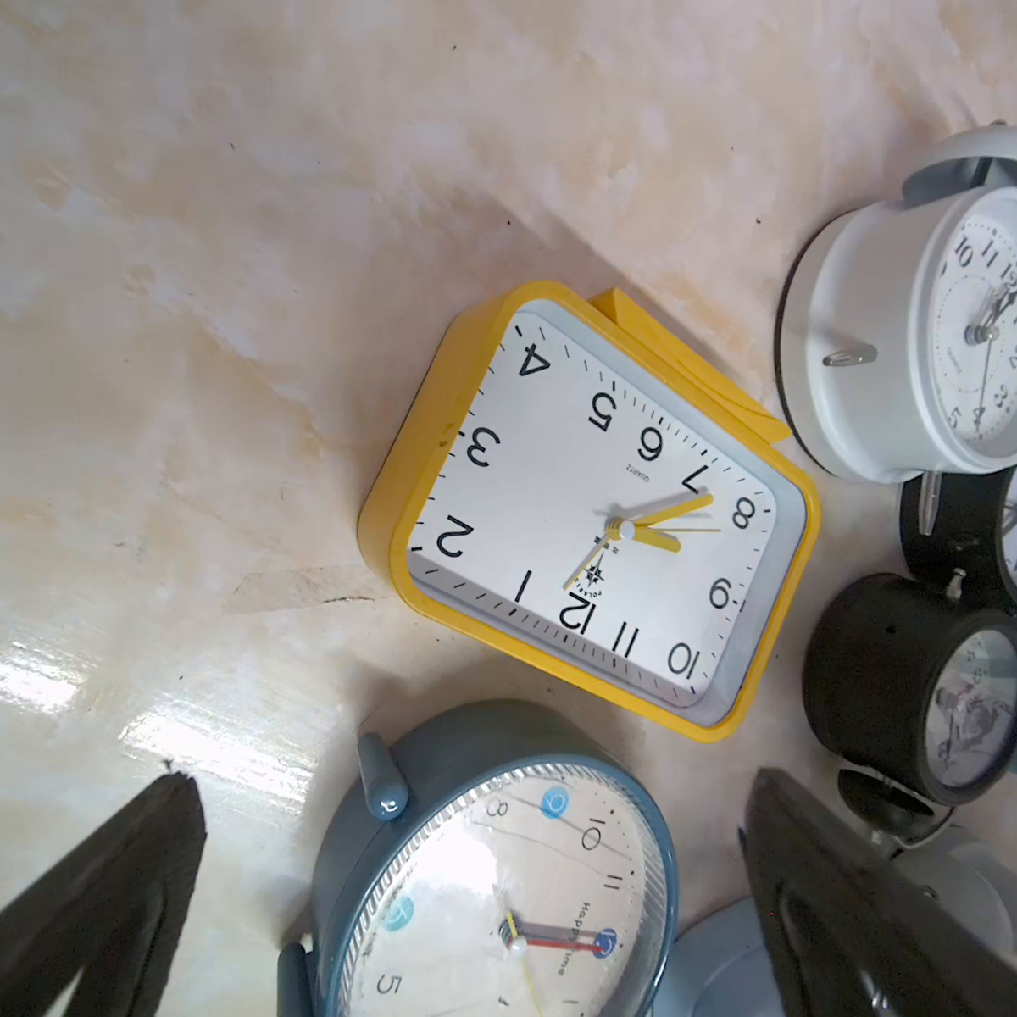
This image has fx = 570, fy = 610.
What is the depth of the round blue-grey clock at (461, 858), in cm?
19.6
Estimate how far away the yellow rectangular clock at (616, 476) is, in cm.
18.7
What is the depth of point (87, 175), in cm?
15.5
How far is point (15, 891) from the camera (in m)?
0.16
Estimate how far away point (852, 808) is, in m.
0.26
